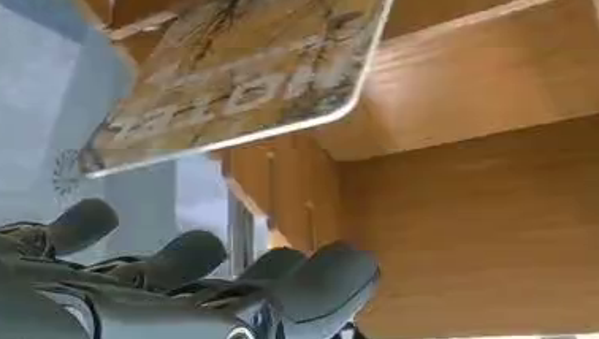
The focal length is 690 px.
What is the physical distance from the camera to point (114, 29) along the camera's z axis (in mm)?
155

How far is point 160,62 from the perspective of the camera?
5.24 inches

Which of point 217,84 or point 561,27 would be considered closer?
point 217,84

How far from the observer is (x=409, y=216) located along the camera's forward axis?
239 mm

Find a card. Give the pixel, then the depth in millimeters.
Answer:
(249, 57), 114 millimeters

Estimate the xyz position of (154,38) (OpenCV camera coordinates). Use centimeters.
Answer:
(-3.6, -3.3, 16.6)

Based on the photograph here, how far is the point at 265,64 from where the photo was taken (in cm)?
10.9

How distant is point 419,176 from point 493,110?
0.033 meters

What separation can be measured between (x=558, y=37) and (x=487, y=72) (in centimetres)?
2.2

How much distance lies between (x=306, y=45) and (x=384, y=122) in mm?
131

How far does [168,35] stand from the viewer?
0.144 metres

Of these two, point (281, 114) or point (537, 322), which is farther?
point (537, 322)

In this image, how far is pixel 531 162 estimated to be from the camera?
0.741ft

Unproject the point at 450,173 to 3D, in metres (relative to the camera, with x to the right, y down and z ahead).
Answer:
(0.048, 0.001, 0.237)

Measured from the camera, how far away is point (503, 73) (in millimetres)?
213

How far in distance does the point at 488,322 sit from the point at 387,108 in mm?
70

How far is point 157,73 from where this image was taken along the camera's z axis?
0.422 ft
